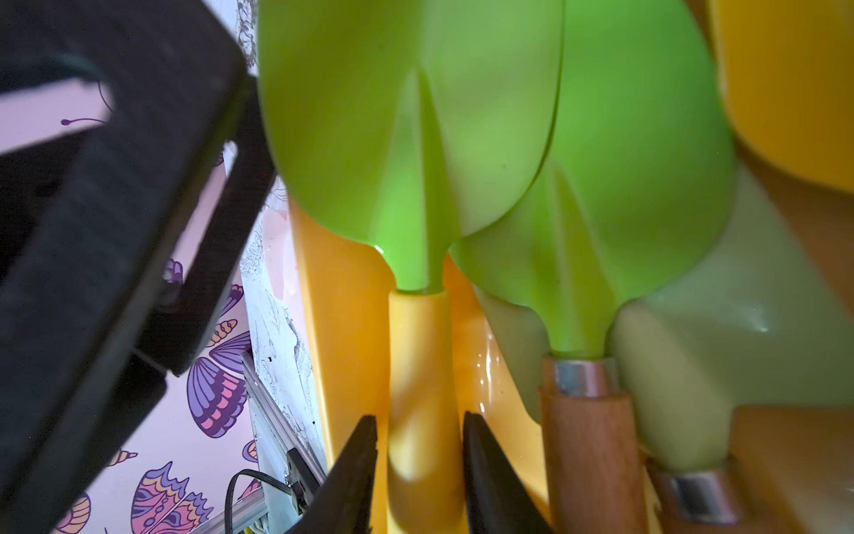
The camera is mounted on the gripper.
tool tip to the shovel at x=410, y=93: 3.6 inches
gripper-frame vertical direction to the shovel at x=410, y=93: up
